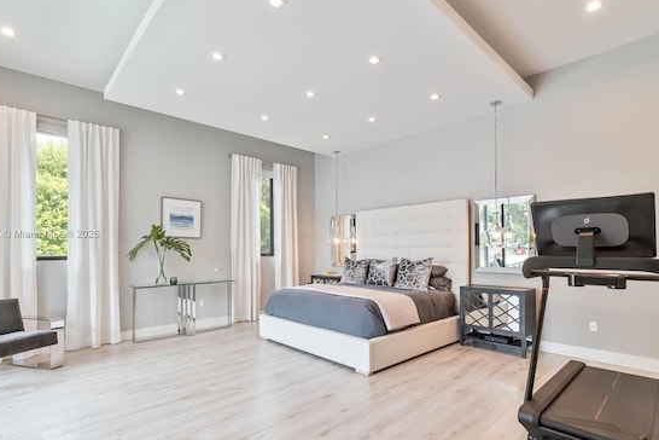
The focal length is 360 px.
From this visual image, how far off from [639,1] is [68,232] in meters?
6.45

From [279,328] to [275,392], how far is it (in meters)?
1.50

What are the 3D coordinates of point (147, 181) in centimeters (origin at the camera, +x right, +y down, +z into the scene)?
(-266, -55, 527)

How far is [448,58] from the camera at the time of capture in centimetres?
341

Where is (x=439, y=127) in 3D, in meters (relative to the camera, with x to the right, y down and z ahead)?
(1.65, -1.37, 5.40)

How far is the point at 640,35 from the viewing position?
3.69 metres

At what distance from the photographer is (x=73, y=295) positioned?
4449 mm

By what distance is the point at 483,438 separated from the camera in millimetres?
2282

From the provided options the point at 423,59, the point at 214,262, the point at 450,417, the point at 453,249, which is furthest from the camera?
the point at 214,262

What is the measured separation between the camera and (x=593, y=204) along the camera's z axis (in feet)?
6.89

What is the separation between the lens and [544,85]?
14.4 feet

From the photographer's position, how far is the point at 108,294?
4.74m

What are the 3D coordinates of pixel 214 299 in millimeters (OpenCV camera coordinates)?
(-1888, 1303, 5821)

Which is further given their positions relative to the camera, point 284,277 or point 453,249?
point 284,277

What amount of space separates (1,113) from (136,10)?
89.2 inches

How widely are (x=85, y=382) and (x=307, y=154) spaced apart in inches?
213

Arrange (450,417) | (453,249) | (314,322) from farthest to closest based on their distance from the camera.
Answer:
(453,249), (314,322), (450,417)

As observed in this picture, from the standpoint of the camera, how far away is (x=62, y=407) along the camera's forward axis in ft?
9.11

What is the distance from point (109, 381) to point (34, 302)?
170cm

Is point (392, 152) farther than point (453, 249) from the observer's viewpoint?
Yes

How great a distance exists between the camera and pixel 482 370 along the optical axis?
3.56 m

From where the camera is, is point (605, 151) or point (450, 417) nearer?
point (450, 417)

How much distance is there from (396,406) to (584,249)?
1.75m
